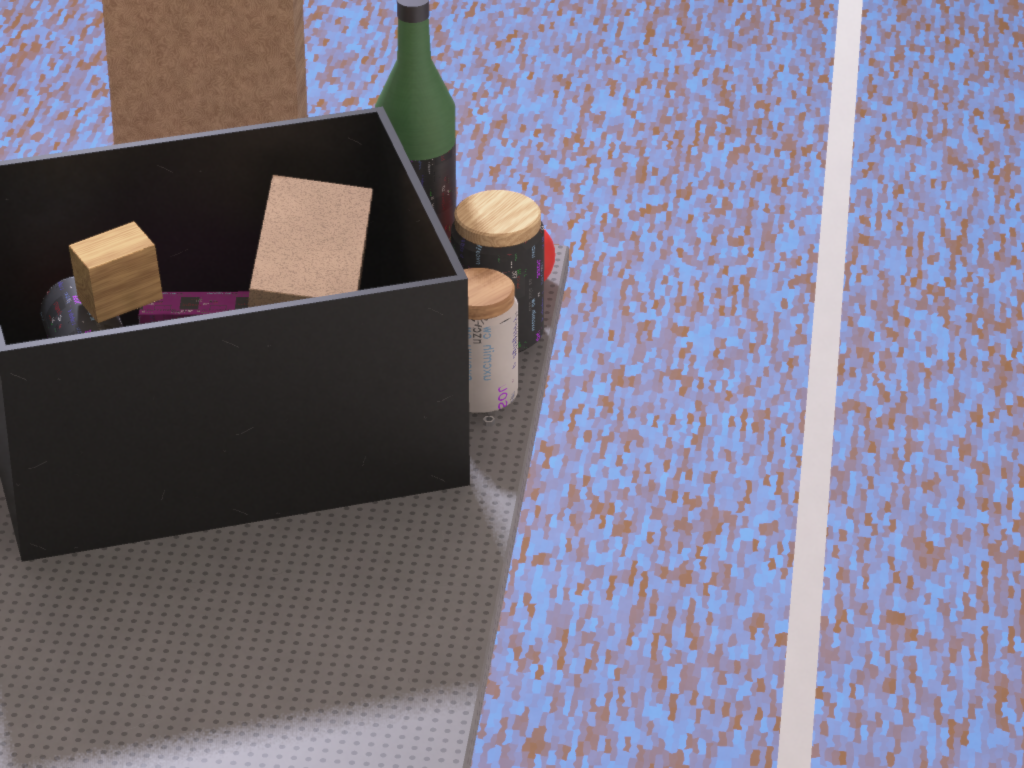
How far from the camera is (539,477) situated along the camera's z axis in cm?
437.9

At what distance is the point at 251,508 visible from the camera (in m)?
2.78

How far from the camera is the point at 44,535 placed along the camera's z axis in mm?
2738

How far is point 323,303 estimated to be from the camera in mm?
2682

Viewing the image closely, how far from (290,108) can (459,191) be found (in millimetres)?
550

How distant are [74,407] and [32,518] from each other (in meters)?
0.12

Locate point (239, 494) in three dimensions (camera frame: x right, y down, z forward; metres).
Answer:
(-0.237, 0.096, 2.771)

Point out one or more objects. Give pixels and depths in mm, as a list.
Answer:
- block (116, 272): 2756 mm

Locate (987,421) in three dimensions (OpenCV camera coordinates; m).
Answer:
(0.669, 0.053, 4.486)

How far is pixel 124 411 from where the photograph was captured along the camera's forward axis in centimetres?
268.8

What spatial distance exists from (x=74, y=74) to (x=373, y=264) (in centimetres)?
236.5

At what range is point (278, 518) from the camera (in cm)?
279.7

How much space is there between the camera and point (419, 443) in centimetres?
279.4

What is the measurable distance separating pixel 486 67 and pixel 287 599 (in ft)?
8.86

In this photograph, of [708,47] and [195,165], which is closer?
[195,165]

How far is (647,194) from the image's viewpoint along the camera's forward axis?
497.9cm

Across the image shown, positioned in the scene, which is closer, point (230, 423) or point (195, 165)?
point (230, 423)

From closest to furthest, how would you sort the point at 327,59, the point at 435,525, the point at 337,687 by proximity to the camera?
1. the point at 337,687
2. the point at 435,525
3. the point at 327,59
